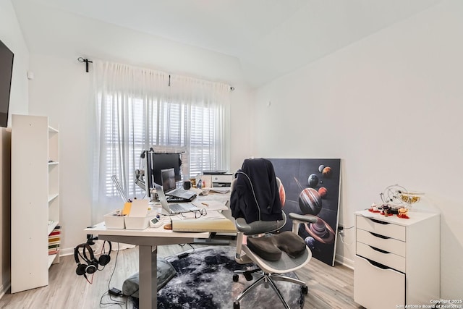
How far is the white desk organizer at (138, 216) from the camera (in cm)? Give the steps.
Opposite edges: (137, 199), (137, 230)
True size ~ 20.9 cm
Size in the image = 230 - 199 = 31 px
Focal length ~ 210 px
Distance from the camera = focal length * true size / size in the image = 210 * 20.9 / 31 = 141.6 cm
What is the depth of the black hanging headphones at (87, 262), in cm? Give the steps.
Opposite edges: (85, 242), (85, 277)
True size ~ 21.9 cm
Size in the image = 277 - 242 = 35 px
Distance from the camera = focal length * true size / size in the image = 210 * 21.9 / 35 = 131.4 cm
